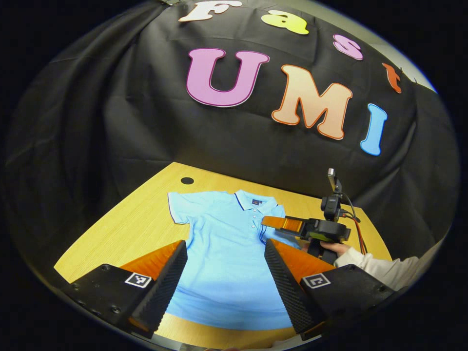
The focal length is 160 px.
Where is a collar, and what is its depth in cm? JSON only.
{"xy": [244, 196], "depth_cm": 54.4}
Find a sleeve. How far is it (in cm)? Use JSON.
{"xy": [188, 205], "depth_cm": 46.9}
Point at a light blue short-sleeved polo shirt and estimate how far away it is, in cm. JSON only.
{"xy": [225, 298], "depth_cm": 22.6}
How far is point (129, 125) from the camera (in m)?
0.580
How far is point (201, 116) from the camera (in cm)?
56.1
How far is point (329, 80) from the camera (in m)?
0.397
